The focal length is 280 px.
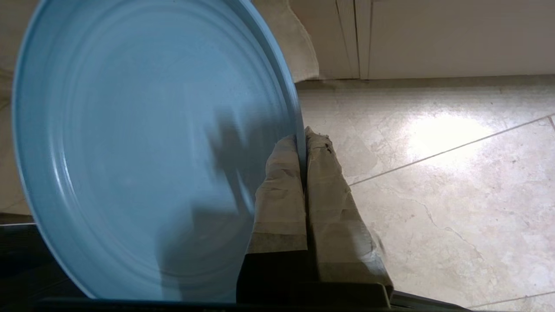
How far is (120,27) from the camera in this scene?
0.509ft

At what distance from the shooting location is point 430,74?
501 mm

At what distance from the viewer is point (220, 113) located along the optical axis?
159 mm

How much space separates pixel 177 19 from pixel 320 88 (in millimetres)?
528

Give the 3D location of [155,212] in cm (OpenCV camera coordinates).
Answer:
(-8.3, 3.7, 18.5)

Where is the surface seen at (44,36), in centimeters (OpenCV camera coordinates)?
(-12.9, -6.7, 15.0)

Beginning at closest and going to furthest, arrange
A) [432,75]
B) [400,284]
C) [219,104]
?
[219,104] < [432,75] < [400,284]

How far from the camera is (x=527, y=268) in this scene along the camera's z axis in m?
0.551

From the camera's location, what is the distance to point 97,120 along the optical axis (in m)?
0.179

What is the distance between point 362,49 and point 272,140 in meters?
0.297

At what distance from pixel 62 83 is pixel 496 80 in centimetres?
67.5

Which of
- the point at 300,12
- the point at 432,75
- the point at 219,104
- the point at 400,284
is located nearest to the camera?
the point at 219,104

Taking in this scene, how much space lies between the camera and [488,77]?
0.537 meters

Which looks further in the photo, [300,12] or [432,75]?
[432,75]

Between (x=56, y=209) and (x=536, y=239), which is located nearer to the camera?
(x=56, y=209)

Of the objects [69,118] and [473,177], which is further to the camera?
[473,177]

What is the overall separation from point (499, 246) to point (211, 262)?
2.101 ft

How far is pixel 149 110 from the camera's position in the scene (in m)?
0.173

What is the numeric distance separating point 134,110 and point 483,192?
65.0cm

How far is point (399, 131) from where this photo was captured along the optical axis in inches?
23.69

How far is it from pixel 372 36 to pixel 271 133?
0.830ft

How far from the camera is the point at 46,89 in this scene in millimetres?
169

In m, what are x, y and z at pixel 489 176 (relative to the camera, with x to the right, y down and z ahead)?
(0.428, 0.038, 0.557)
